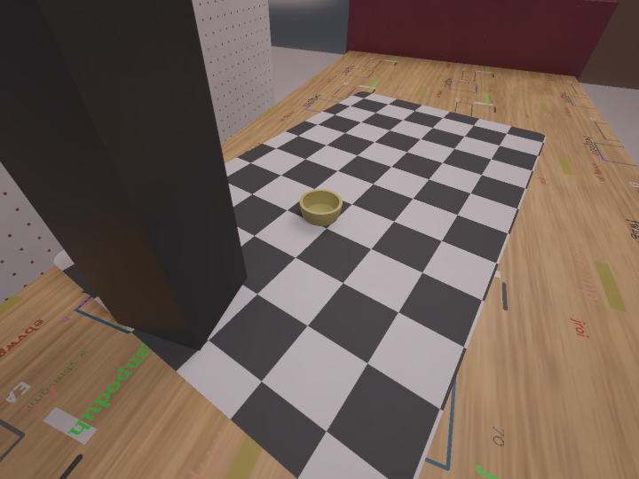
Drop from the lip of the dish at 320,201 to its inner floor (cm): 1.8
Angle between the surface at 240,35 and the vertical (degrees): 0
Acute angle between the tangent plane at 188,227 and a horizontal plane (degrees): 90
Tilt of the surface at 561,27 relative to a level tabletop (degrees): 90
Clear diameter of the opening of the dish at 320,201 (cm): 4.4
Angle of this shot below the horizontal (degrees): 43
